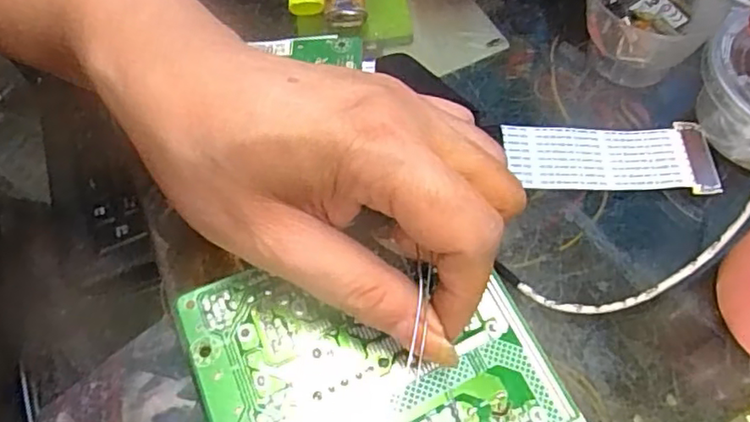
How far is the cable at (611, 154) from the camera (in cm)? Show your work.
Edges: (506, 159), (713, 159)
True size ≈ 9.8 cm
Apparent size = 713 - 506 = 207 px
Focal length ≈ 610 px
Distance from the camera = focal length · true size / apparent size = 610 · 9.8 / 207 = 28.9 cm
